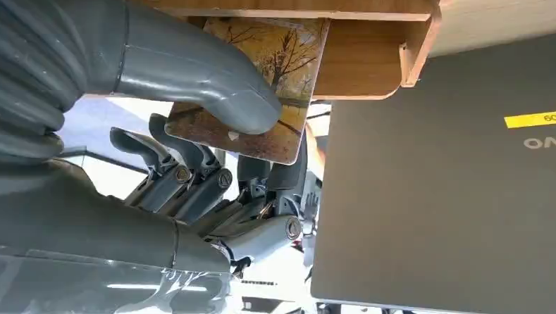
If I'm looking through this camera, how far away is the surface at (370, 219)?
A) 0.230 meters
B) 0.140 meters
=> A
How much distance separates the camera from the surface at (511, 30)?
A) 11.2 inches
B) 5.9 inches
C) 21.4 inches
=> A
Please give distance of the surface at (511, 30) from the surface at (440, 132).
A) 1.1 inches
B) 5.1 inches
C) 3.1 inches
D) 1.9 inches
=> B
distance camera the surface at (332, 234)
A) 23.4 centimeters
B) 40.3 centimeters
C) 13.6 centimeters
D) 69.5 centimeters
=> A
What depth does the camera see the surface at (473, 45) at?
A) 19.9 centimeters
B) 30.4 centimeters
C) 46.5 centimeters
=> B
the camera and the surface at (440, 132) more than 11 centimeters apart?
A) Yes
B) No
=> A
